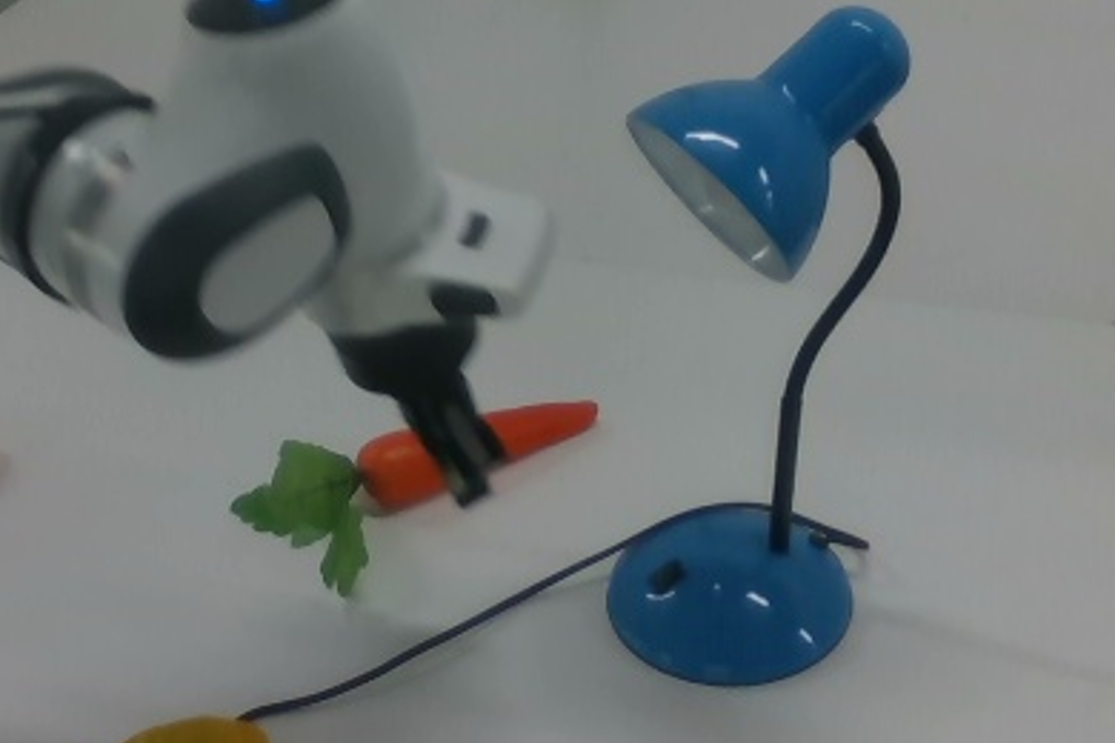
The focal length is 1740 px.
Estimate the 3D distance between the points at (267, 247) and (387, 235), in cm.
8.4
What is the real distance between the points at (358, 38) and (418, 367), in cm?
18.6
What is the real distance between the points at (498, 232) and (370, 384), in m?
0.112
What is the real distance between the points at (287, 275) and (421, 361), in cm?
13.6
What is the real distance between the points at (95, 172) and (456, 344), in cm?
21.8
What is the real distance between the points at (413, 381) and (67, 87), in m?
0.221
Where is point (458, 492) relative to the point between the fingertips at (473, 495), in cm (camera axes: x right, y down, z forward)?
-0.9, -0.3, -1.6
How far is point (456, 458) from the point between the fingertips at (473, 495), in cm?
9.6
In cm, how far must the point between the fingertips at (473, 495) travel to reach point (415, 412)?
10.4
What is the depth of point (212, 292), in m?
0.716
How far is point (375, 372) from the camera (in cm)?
85.7
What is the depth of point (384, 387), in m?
0.864
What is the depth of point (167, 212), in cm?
70.5
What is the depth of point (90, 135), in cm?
74.7
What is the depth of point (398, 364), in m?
0.851
